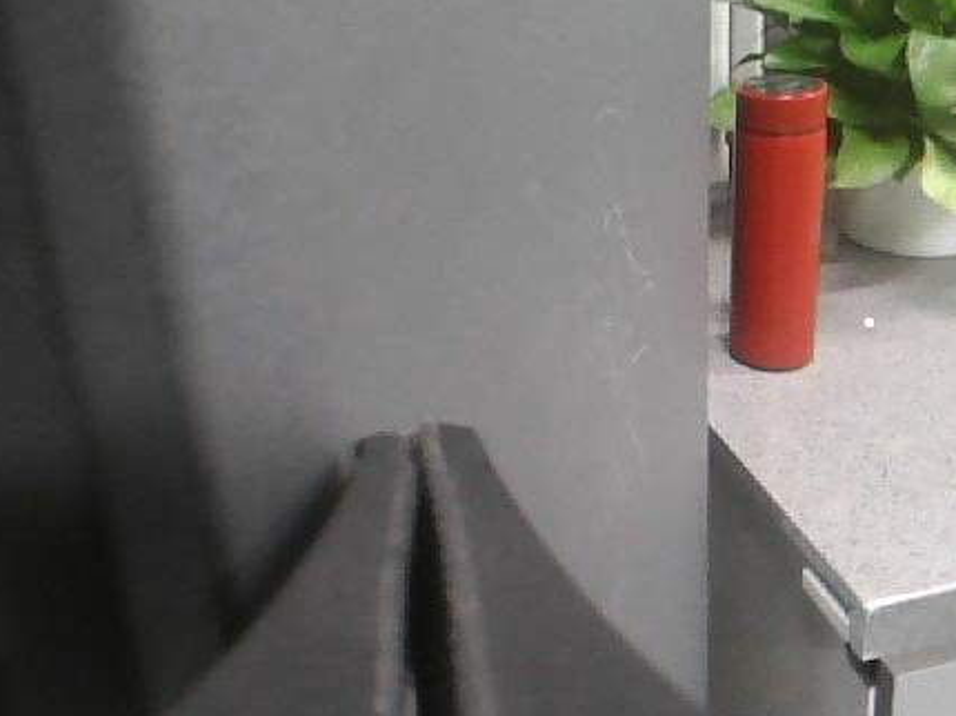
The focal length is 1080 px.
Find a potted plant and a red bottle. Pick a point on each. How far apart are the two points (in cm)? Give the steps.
Potted plant: pixel (914, 25), depth ≈ 88.1 cm
Red bottle: pixel (777, 223), depth ≈ 80.1 cm
Gap across the image ≈ 20.8 cm
Depth gap = 88.1 − 80.1 = 8.0 cm
Distance = √(gap across the image² + depth gap²) = √(20.8² + 8.0²) = 22.3 cm
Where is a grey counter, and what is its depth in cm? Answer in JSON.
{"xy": [945, 448], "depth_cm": 73.7}
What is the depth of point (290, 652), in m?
0.073
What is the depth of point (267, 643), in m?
0.075
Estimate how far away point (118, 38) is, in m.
0.089
